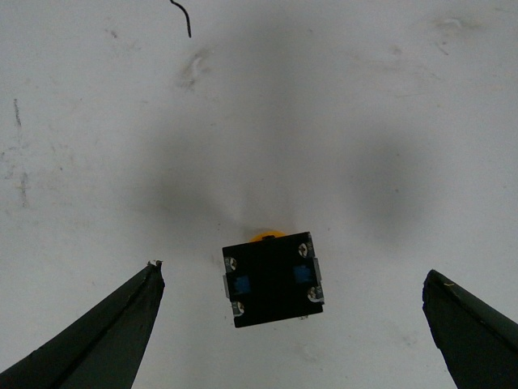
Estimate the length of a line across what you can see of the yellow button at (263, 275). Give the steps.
True size ≈ 3.5 cm
Edges: (225, 283), (317, 266)
Size in pixels = √((317 − 225)² + (283 − 266)²) = 94 px
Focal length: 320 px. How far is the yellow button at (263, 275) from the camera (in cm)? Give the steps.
Depth = focal length × true size ÷ size in pixels = 320 × 3.5 ÷ 94 = 11.9 cm
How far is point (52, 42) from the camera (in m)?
0.214
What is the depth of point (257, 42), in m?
0.210
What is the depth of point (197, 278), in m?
0.190
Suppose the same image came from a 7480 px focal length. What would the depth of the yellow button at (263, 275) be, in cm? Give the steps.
Depth = focal length × true size ÷ size in pixels = 7480 × 3.5 ÷ 94 = 278.5 cm
